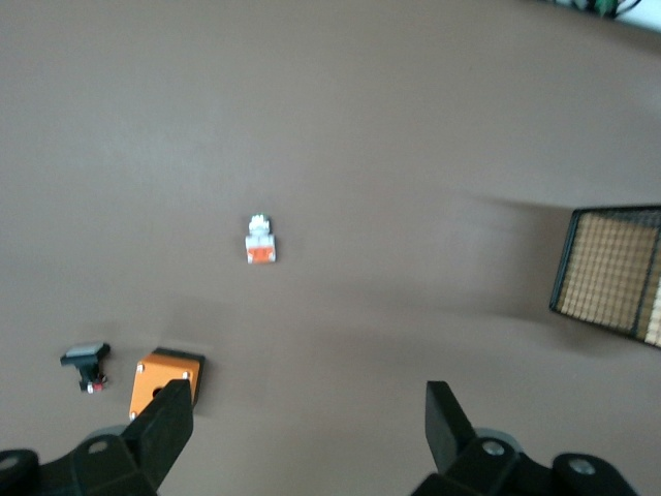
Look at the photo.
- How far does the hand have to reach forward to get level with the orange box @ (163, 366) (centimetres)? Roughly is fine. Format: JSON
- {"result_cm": 34}
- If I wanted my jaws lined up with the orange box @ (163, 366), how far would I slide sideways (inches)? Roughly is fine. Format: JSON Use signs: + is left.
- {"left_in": 8}
